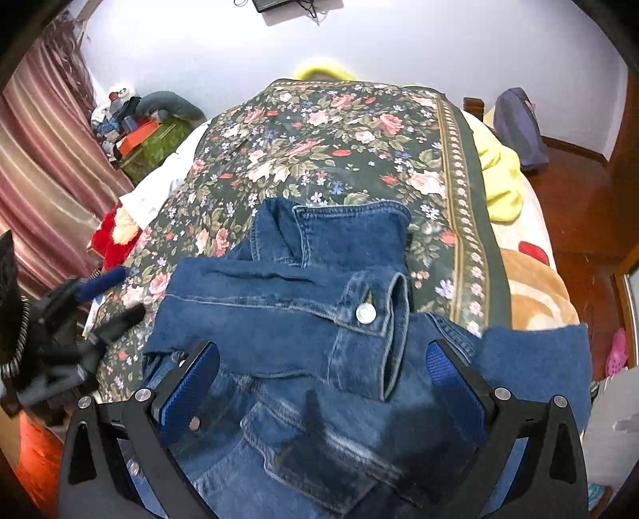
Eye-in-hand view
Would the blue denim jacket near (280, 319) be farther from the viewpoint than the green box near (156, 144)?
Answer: No
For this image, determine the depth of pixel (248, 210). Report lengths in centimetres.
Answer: About 37.0 centimetres
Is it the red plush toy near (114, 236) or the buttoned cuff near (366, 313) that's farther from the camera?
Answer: The red plush toy
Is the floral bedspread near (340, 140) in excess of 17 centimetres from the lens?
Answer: Yes
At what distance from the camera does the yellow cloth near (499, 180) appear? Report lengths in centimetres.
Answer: About 28.5 centimetres
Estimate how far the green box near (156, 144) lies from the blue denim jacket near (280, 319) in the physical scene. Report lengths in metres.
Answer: About 1.618 metres
